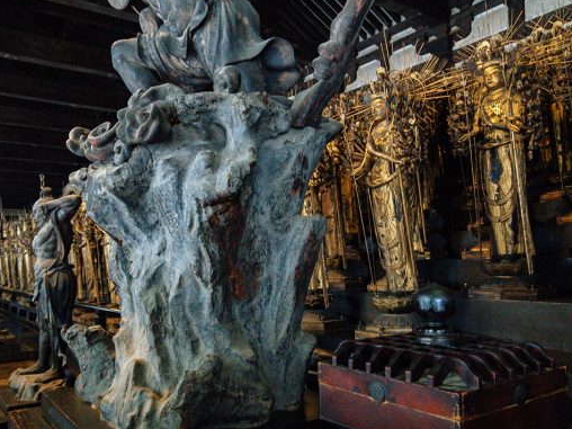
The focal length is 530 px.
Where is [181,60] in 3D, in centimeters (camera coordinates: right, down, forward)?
(-38, -56, 193)

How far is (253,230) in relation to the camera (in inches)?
64.8

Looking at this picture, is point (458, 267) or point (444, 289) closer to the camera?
point (444, 289)

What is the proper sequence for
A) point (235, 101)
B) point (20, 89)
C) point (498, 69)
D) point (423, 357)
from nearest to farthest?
point (423, 357), point (235, 101), point (498, 69), point (20, 89)

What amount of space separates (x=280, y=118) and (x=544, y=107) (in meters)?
3.21

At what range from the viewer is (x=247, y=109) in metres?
1.50

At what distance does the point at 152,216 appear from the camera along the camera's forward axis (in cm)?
163

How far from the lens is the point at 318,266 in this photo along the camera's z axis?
4230 millimetres

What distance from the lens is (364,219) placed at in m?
5.38

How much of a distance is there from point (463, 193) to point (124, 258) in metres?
4.08

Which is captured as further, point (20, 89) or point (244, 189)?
point (20, 89)

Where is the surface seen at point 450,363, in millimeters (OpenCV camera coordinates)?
(323, 292, 1052)

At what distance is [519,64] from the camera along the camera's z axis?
3270 mm

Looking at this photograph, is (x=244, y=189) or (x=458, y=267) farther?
(x=458, y=267)

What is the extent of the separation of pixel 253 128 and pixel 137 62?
2.37ft

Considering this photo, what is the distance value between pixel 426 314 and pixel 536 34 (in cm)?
292

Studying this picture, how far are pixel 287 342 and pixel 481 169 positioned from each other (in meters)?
2.46

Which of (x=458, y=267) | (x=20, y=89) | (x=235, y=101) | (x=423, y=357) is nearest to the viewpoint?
(x=423, y=357)

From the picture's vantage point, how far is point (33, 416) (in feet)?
6.93

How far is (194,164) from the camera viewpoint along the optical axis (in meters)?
1.47

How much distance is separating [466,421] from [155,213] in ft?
3.42

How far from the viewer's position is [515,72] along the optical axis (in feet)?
10.7

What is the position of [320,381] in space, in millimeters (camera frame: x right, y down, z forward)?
(83, 402, 1284)
